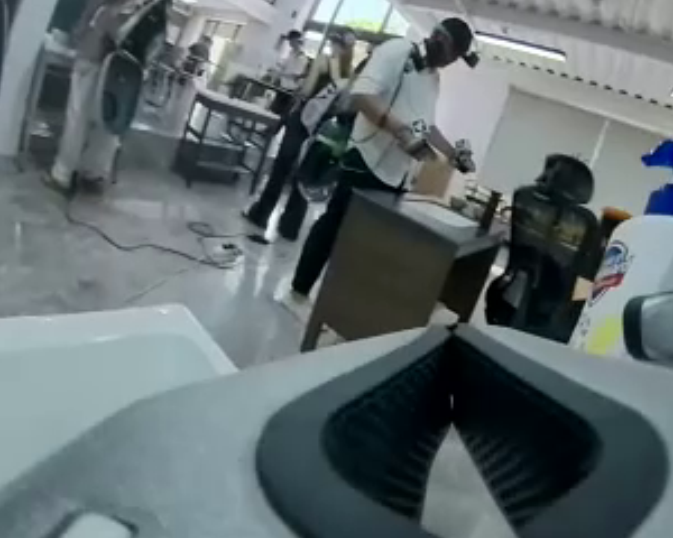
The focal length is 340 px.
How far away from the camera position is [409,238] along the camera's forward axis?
117.4cm

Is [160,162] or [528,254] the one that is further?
[160,162]

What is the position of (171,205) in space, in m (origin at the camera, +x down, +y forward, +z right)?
(-0.402, 2.502, -1.203)

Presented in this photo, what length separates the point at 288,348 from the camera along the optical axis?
5.453 feet

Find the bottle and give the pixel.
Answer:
(651,267)

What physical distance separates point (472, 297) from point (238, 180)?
263.5cm

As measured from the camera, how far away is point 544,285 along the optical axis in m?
1.272

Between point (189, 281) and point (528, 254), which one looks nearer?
point (528, 254)

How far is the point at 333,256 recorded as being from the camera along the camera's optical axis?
4.597ft

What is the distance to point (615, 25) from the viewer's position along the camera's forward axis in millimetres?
1887

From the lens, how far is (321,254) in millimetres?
1839

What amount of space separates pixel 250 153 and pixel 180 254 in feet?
5.882

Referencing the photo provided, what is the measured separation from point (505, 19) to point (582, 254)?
3141mm

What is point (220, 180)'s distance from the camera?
3264mm

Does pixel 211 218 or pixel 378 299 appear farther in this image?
pixel 211 218

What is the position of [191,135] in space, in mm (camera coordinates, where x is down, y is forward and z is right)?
(-1059, 2855, -1296)

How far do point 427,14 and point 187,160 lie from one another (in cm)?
341.5

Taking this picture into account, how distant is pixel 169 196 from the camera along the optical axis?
259.6 cm
